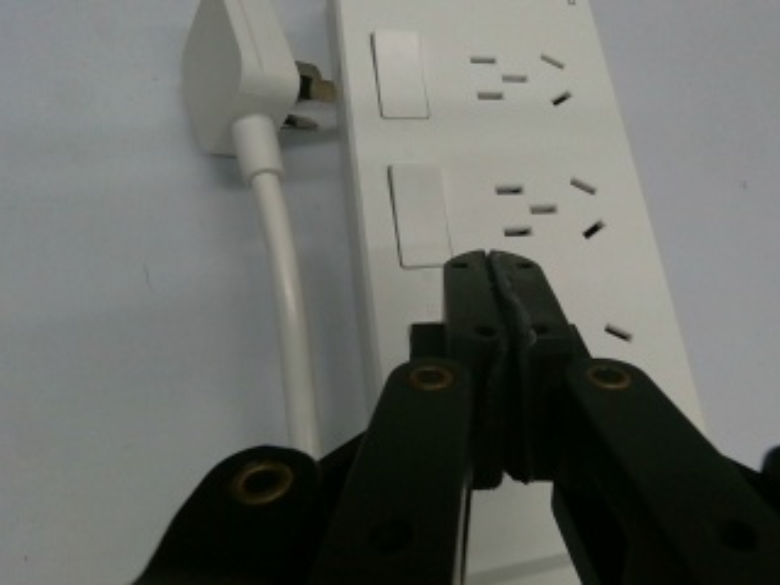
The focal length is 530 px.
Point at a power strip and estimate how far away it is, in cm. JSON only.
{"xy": [491, 164], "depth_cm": 15.0}
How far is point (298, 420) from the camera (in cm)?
11.8
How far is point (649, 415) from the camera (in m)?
0.07
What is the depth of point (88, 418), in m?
0.13
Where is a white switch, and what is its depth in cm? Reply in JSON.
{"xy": [396, 42], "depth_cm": 15.5}
